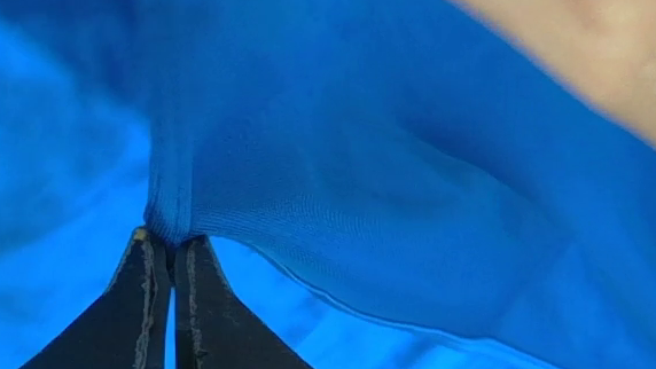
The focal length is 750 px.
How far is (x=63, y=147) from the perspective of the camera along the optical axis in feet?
0.923

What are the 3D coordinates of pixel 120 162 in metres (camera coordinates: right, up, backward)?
(-0.085, 0.009, -0.296)

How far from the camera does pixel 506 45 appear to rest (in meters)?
0.423

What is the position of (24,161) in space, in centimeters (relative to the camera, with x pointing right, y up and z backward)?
(-11.8, 0.9, -27.5)

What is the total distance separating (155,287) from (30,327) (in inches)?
8.74

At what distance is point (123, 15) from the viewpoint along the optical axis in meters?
0.276

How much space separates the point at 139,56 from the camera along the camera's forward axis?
11.06 inches

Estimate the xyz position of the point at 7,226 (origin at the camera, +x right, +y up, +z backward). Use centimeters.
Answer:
(-12.7, -1.7, -28.0)

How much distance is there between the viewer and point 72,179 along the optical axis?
288mm

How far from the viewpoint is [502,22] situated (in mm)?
421

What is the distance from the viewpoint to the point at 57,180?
28.5 centimetres

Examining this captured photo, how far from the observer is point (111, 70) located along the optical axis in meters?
0.280

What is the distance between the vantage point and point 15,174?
0.900ft
